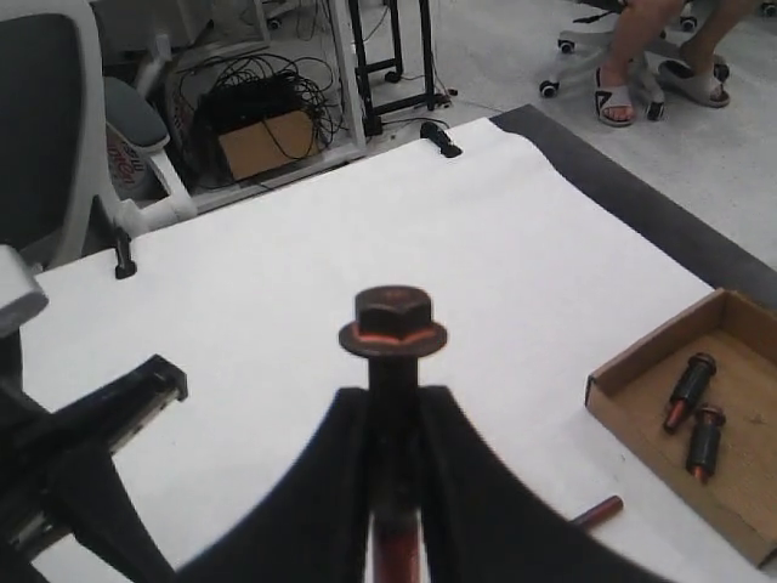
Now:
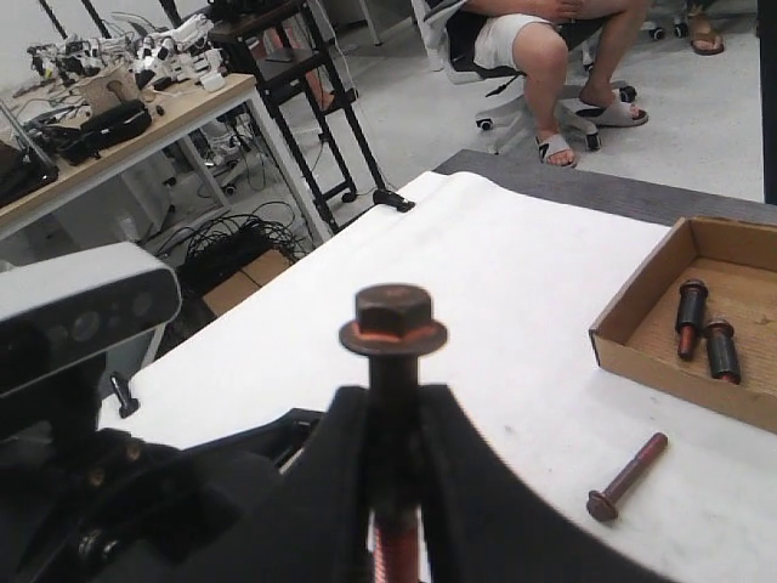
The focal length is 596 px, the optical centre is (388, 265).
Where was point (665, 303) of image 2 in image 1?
[670, 364]
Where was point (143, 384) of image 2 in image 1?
[144, 249]
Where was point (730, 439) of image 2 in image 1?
[679, 526]
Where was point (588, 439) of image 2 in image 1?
[549, 475]
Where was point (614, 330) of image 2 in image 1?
[611, 382]
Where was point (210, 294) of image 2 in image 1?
[227, 136]
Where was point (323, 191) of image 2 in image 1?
[368, 61]
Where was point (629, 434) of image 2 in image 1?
[589, 485]
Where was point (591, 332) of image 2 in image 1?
[591, 378]
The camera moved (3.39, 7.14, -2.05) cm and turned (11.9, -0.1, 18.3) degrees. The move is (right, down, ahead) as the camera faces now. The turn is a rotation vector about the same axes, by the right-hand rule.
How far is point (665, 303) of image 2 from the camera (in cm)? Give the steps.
In image 1: (670, 364)
Lens distortion: small
Corrected for the turn = (670, 364) rotated by (-11.9, 0.1, -18.3) degrees = (721, 395)
Disparity in y = 395 − 303 = 92 px
Pixels from centre = 395 − 265 = 130 px
Depth = (focal length × move down − pixels from centre × move ahead) / disparity = (596 × 7.14 − 130 × (-2.05)) / 92 = (4255.44 − (-266.5)) / 92 = 4521.94 / 92 = 49.2 cm
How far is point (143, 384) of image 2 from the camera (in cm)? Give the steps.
In image 1: (144, 249)
Lens distortion: small
Corrected for the turn = (144, 249) rotated by (-11.9, 0.1, -18.3) degrees = (165, 452)
Disparity in y = 452 − 384 = 68 px
Pixels from centre = 452 − 265 = 187 px
Depth = (focal length × move down − pixels from centre × move ahead) / disparity = (596 × 7.14 − 187 × (-2.05)) / 68 = (4255.44 − (-383.35)) / 68 = 4638.79 / 68 = 68.2 cm
